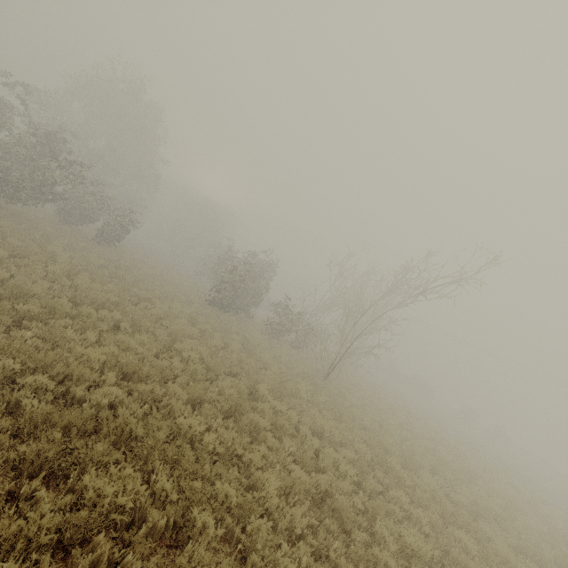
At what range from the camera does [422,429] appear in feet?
62.2

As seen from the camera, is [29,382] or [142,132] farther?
[142,132]

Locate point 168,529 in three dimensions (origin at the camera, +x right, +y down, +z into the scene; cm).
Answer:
(-167, 354, 410)

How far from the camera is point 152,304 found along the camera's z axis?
13.9 meters

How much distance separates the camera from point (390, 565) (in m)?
5.38

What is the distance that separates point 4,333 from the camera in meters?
6.64

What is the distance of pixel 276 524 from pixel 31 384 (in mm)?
5088

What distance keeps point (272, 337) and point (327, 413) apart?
1144cm

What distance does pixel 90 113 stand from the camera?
3069 centimetres

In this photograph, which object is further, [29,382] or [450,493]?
[450,493]

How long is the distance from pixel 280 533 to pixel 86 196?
26328 mm

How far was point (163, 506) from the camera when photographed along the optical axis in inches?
169

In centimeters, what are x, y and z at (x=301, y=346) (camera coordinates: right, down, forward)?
(151, 546, 2477)

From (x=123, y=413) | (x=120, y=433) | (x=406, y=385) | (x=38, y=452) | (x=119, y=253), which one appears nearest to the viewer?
(x=38, y=452)

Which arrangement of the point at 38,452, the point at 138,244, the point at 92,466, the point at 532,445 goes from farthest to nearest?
1. the point at 532,445
2. the point at 138,244
3. the point at 92,466
4. the point at 38,452

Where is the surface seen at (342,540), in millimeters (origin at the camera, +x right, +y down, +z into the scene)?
(1088, 4793, 5316)

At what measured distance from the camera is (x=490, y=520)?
10375mm

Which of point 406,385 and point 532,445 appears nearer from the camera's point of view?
point 406,385

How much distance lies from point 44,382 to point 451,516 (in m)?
12.3

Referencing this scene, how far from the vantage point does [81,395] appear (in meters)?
5.61
